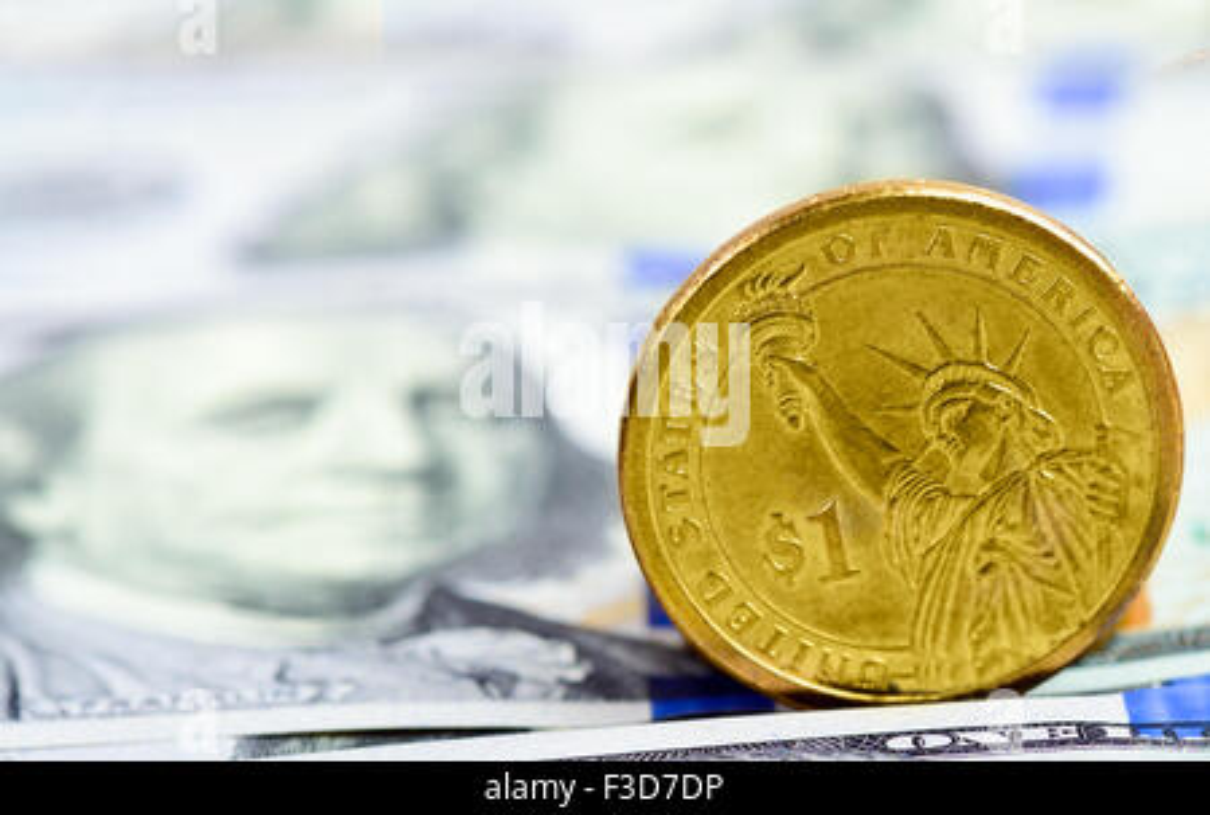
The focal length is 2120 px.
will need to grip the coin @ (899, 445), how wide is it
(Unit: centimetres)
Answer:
2.6 centimeters
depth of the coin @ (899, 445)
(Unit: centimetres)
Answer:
10.0 centimeters
